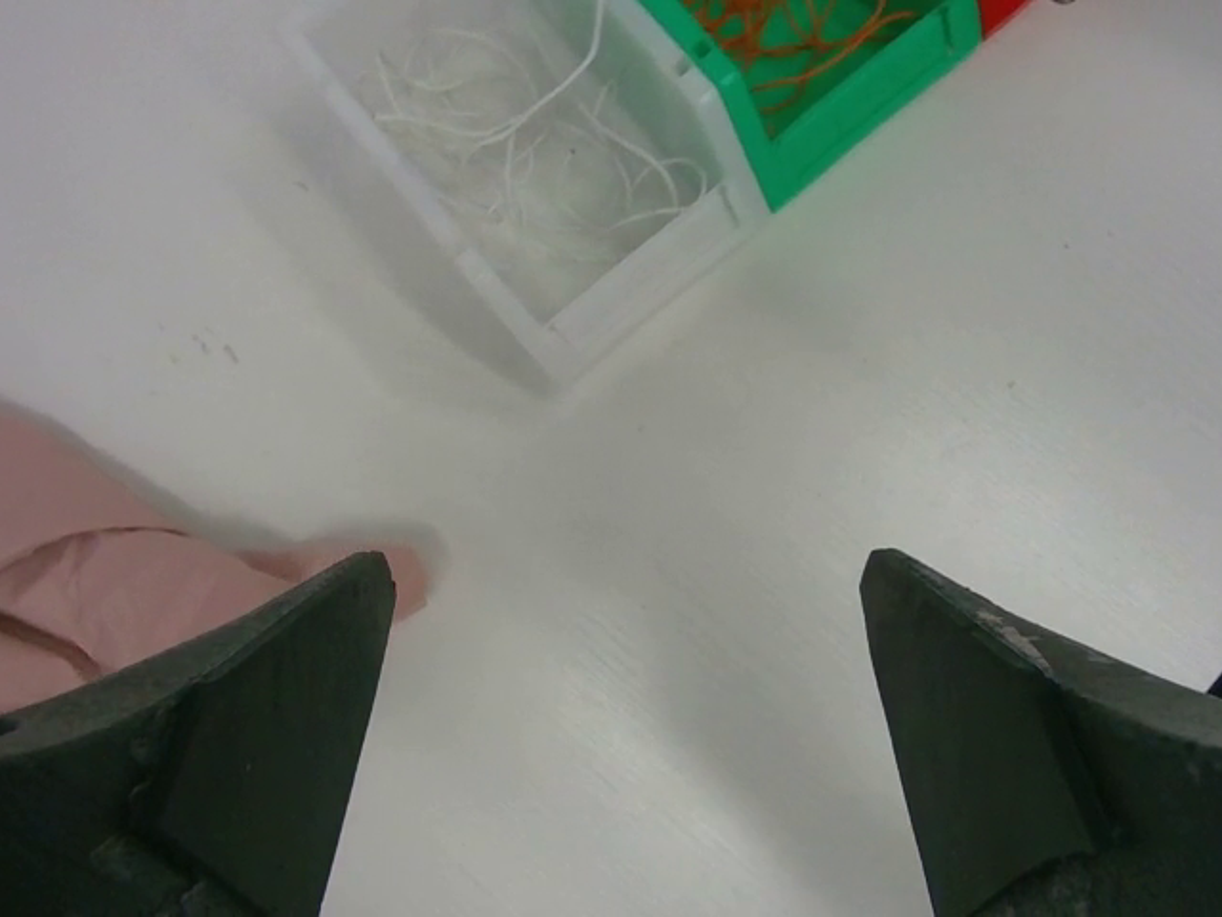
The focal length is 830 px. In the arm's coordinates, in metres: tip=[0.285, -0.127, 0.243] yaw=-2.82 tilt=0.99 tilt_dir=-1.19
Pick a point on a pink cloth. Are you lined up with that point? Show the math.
Pink cloth: pixel (6, 581)
Going straight down, the gripper lands at: (676, 553)
Error right in the picture ≈ -0.293 m
Error up in the picture ≈ -0.009 m
Picture right, in the arm's axes = (cos(yaw), sin(yaw)) = (cos(-2.82), sin(-2.82)) = (-0.949, -0.316)
Picture up, in the arm's axes = (-sin(yaw), cos(yaw)) = (0.316, -0.949)
Move = error right × picture right + error up × picture up = -0.293 × (-0.949, -0.316) + (-0.009) × (0.316, -0.949) = (0.275, 0.101) m
Goal = tip + move = (0.285, -0.127) + (0.275, 0.101) = (0.560, -0.026) m
Length of the move = √(0.275² + 0.101²) = 0.293 m
Lined up (within 0.02 m)? 0.293 ≥ 0.02, so no
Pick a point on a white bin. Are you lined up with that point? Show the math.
White bin: pixel (552, 186)
Going straight down, the gripper lands at: (676, 553)
Error right in the picture ≈ -0.055 m
Error up in the picture ≈ 0.173 m
Picture right, in the arm's axes = (cos(yaw), sin(yaw)) = (cos(-2.82), sin(-2.82)) = (-0.949, -0.316)
Picture up, in the arm's axes = (-sin(yaw), cos(yaw)) = (0.316, -0.949)
Move = error right × picture right + error up × picture up = -0.055 × (-0.949, -0.316) + 0.173 × (0.316, -0.949) = (0.107, -0.147) m
Goal = tip + move = (0.285, -0.127) + (0.107, -0.147) = (0.392, -0.274) m
Length of the move = √(0.107² + (-0.147)²) = 0.182 m
Lined up (within 0.02 m)? 0.182 ≥ 0.02, so no
